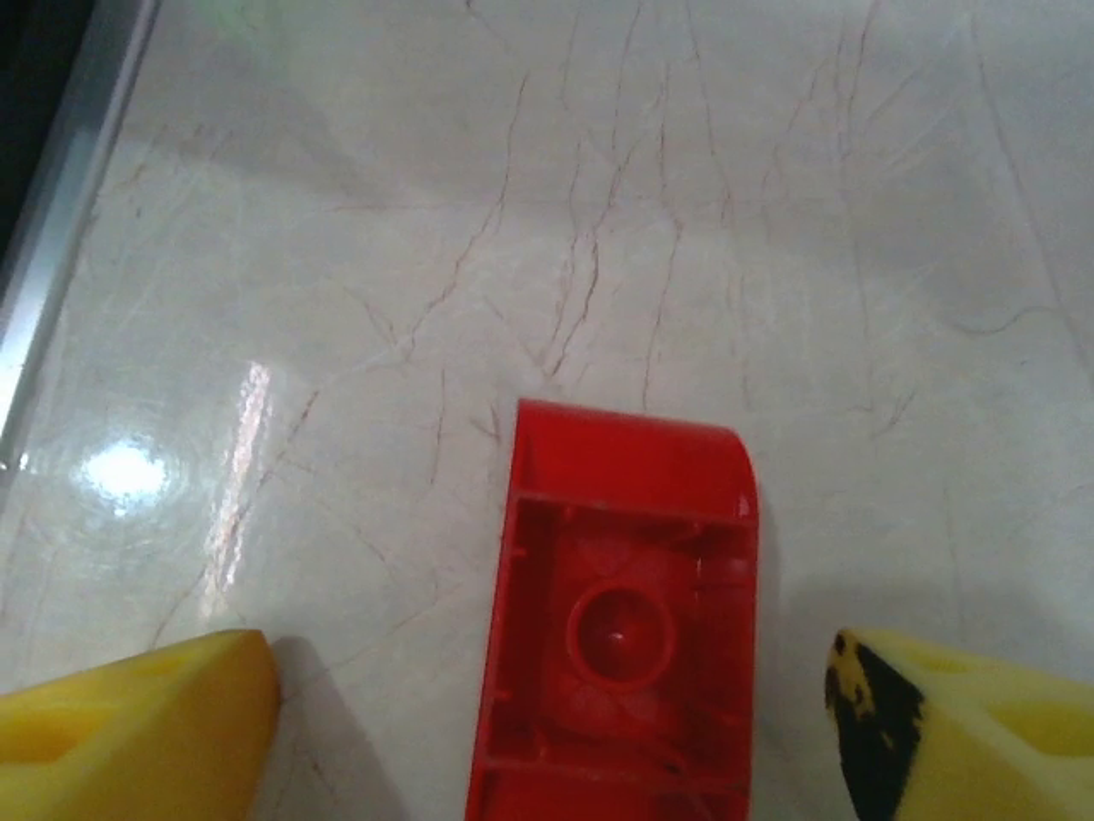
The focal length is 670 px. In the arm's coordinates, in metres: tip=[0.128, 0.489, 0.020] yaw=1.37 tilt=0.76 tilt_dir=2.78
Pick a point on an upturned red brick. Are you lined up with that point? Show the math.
Upturned red brick: at (619, 582)
Going straight down, the gripper lands at: (549, 666)
Gap right in the image ≈ 0.007 m
Gap up in the image ≈ 0.011 m
Image right, in the arm's axes = (cos(yaw), sin(yaw)) = (cos(1.37), sin(1.37)) = (0.199, 0.980)
Image up, in the arm's axes = (-sin(yaw), cos(yaw)) = (-0.980, 0.199)
Move = gap right × image right + gap up × image up = 0.007 × (0.199, 0.980) + 0.011 × (-0.980, 0.199) = (-0.009, 0.009) m
Goal = tip + move = (0.128, 0.489) + (-0.009, 0.009) = (0.119, 0.498) m
Length of the move = √((-0.009)² + 0.009²) = 0.013 m
Lined up (within 0.02 m)? 0.013 < 0.02, so yes
